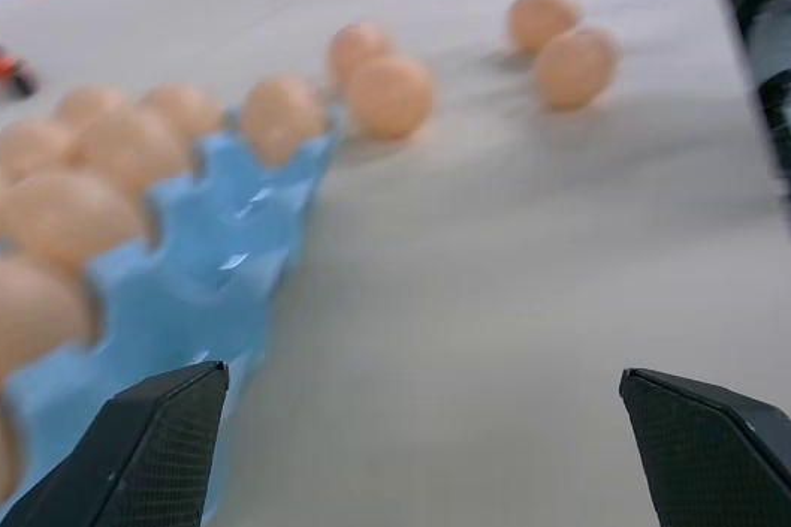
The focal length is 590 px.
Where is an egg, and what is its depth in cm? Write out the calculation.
Location: (389, 98)
Opposite edges: (346, 97), (434, 97)
Size in pixels = 434 − 346 = 88 px
Actual size ≈ 4.6 cm
Distance = focal length × actual size ÷ size in pixels = 590 × 4.6 ÷ 88 = 30.8 cm
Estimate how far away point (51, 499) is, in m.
0.06
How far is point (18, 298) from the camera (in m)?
0.16
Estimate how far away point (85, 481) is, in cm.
6.2
